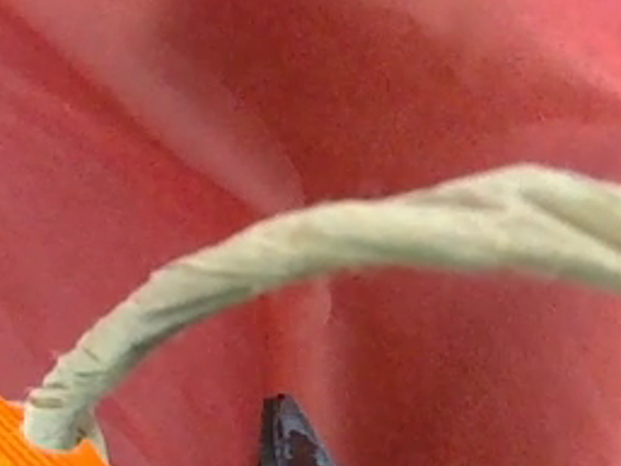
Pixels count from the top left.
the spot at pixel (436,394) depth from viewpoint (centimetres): 19.7
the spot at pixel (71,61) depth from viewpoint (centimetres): 18.6
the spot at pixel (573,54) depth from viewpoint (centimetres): 21.0
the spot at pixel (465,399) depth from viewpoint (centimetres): 19.8
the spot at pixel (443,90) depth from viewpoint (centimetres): 20.7
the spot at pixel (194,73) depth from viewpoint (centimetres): 19.8
